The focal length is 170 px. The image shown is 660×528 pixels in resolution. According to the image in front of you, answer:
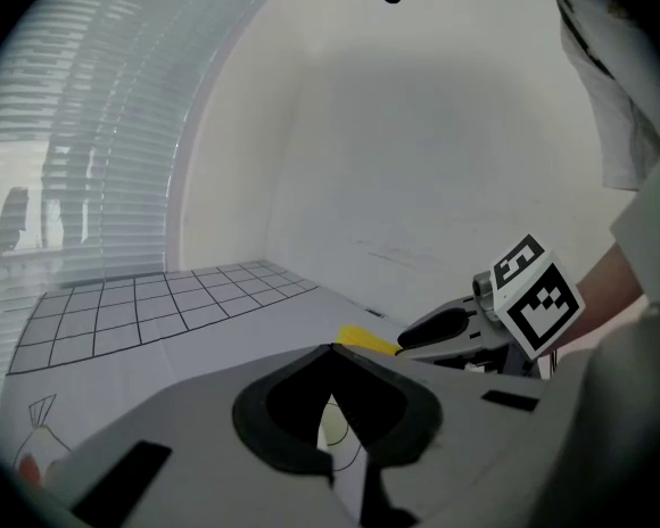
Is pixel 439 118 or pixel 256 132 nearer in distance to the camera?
pixel 439 118

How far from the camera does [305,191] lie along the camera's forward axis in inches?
18.00

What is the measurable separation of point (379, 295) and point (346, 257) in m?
0.119

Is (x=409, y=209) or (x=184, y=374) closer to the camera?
(x=184, y=374)

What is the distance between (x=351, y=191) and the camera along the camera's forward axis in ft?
1.291

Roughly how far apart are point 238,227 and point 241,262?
0.352 feet

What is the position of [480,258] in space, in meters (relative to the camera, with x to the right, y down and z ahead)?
(0.296, -0.010, 0.275)

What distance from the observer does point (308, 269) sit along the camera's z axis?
18.70 inches

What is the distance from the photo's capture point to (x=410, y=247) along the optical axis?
34.3 cm

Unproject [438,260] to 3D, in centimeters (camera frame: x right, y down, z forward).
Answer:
(22.1, -0.8, 31.7)

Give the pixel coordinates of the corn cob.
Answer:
(364, 339)

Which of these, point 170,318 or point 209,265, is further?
point 209,265

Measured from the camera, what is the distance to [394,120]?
0.321 meters

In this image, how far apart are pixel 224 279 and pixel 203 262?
0.090 m

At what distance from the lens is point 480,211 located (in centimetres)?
26.7

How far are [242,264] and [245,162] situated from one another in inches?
11.32

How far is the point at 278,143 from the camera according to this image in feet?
1.477

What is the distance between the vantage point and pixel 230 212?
40.4 cm
